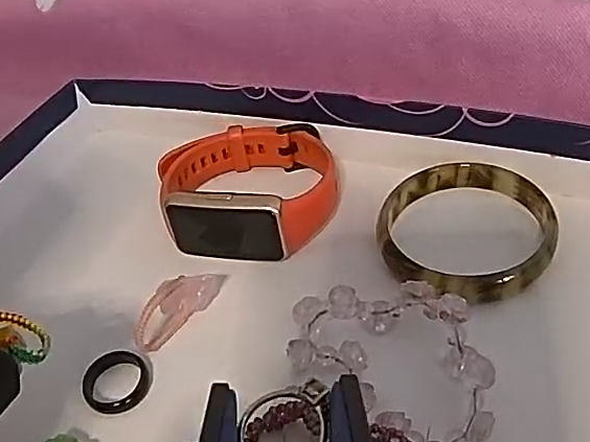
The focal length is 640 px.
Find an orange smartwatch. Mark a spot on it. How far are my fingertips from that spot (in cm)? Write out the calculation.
Where the fingertips would meet: at (284, 421), depth ≈ 12.9 cm
Orange smartwatch: at (249, 226), depth ≈ 21.4 cm
Ahead = object depth − fingertip depth = 21.4 − 12.9 = 8.5 cm
Right of the fingertips ≈ -1.1 cm
Down from the fingertips ≈ -4.3 cm
Distance = √(ahead² + right² + down²) = √(8.5² + (-1.1)² + (-4.3)²) = 9.6 cm
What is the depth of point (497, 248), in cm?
20.6
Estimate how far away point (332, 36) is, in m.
0.303
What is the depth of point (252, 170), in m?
0.262
